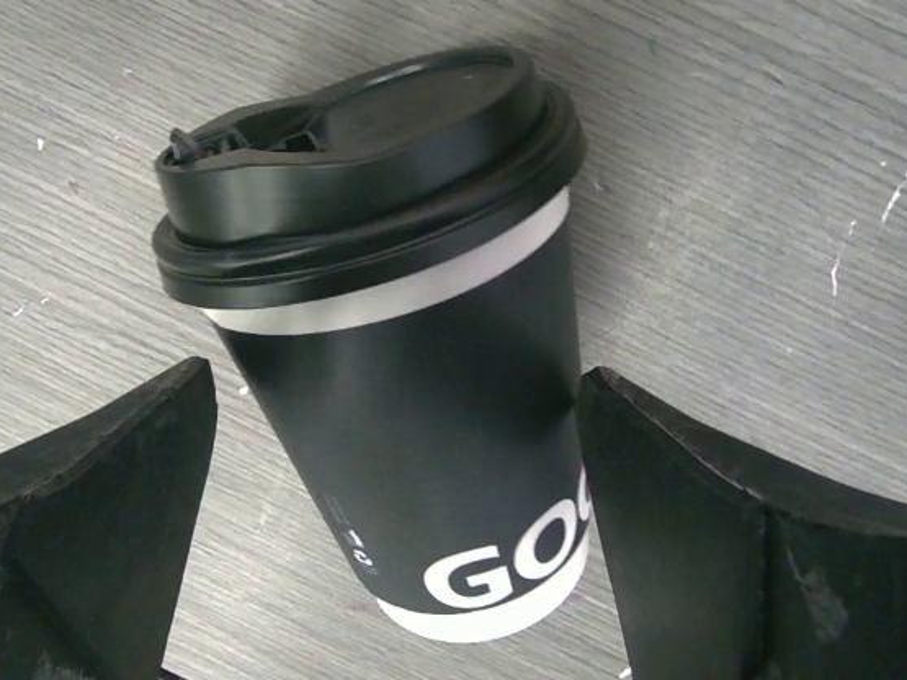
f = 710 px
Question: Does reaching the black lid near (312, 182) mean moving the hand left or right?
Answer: left

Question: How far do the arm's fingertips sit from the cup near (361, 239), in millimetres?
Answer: 46

